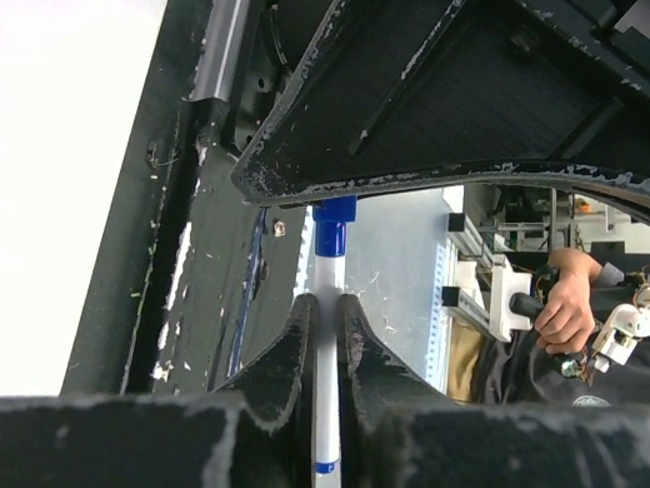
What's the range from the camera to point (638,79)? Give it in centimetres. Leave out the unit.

8.8

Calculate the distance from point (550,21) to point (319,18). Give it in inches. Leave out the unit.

9.1

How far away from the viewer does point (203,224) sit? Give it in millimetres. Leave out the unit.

275

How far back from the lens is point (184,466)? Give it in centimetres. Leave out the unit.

3.3

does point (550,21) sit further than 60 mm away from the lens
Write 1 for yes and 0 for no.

1

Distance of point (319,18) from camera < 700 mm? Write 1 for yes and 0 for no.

1

